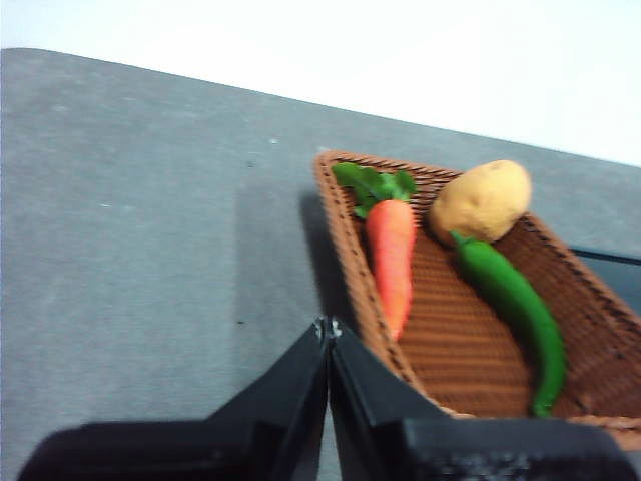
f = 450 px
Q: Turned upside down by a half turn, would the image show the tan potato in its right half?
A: No.
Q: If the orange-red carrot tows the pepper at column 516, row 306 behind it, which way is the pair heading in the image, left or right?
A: Left.
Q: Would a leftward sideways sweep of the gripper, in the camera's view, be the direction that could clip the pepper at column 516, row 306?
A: No.
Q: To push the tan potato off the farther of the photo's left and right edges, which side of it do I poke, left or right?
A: Right.
